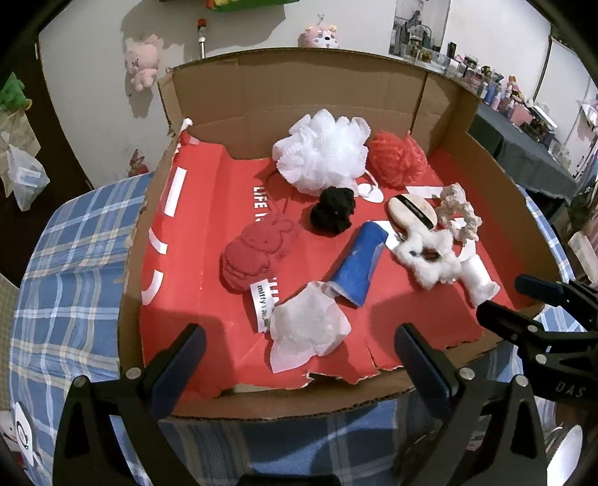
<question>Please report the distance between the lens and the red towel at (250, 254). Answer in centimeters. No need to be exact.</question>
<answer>Around 16 cm.</answer>
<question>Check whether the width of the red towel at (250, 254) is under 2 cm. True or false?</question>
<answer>False.</answer>
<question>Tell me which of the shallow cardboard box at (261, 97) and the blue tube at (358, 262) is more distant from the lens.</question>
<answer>The shallow cardboard box.</answer>
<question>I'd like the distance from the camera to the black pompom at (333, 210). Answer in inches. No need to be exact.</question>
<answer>Around 7 in.</answer>
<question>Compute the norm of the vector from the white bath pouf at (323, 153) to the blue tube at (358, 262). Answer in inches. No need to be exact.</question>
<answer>Around 4 in.</answer>
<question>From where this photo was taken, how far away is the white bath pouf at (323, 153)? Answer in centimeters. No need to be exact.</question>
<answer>Around 19 cm.</answer>
